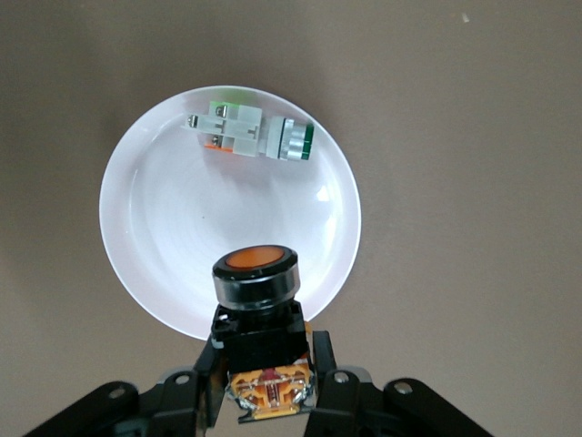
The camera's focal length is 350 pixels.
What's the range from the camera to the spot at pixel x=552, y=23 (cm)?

23.5 centimeters.

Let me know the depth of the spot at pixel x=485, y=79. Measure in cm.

24.3 centimeters.

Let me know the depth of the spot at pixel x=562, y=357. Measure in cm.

28.3 centimeters.

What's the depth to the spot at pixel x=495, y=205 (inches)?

10.2 inches.

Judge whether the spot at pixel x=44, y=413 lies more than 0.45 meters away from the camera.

No.

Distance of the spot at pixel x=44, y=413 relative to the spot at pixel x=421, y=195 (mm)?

363 millimeters.

